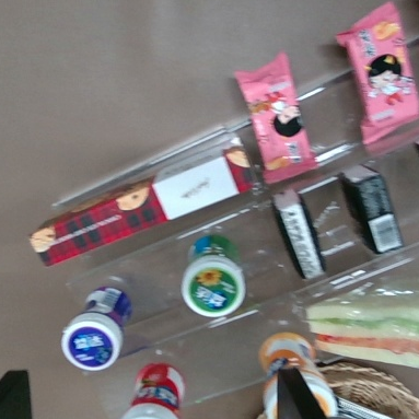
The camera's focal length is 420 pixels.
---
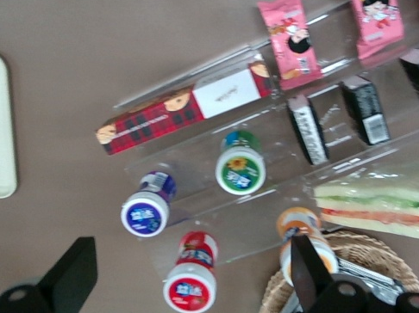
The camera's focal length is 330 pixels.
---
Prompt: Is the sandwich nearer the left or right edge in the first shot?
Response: right

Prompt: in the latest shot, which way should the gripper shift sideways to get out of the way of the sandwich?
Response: left

